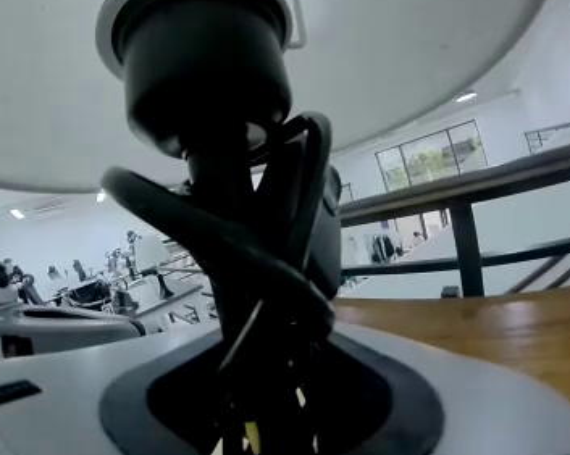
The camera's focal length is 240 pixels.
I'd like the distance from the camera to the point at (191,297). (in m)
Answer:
1.44 m
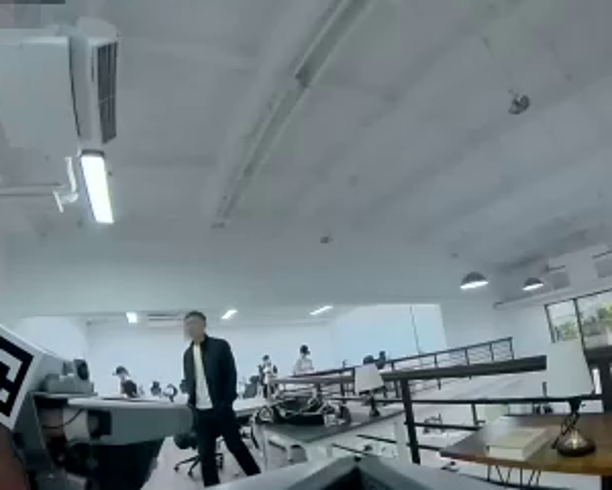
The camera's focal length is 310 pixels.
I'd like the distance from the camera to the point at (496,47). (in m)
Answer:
2.50 m
